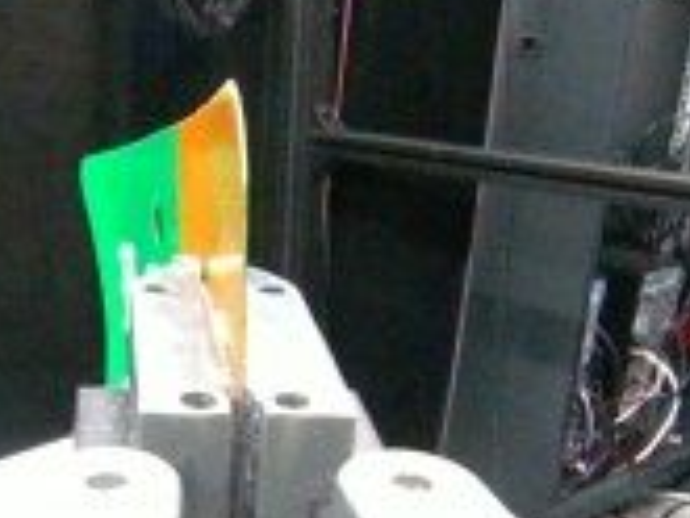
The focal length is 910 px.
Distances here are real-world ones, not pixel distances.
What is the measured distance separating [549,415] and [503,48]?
0.604m

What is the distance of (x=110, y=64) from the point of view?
1309 mm

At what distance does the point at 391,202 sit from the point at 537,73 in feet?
0.965

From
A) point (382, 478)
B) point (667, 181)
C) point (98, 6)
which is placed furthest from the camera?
point (98, 6)

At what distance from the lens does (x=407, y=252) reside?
148.8 cm

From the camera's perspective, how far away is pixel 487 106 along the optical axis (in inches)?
55.67

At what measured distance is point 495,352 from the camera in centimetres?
161.6

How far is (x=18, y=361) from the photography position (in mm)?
1298

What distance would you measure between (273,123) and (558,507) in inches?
32.34

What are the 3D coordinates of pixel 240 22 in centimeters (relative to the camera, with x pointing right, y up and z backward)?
(-16.7, 36.8, -143.8)

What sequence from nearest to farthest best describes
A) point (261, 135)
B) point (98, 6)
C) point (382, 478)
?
point (382, 478)
point (98, 6)
point (261, 135)

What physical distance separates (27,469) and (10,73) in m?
0.812

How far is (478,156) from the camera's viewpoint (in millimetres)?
1227

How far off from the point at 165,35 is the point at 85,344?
19.28 inches

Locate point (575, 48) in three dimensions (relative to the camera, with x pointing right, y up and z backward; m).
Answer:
(0.322, 0.308, -1.469)

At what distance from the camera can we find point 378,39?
1429 mm

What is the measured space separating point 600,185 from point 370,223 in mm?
448

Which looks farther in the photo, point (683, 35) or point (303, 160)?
point (683, 35)

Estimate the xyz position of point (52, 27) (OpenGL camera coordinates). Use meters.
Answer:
(-0.406, 0.327, -1.231)

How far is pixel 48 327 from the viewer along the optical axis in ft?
4.338

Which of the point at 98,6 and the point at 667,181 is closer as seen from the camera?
the point at 667,181

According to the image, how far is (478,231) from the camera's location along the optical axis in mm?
1466

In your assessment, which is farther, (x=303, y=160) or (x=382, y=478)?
(x=303, y=160)
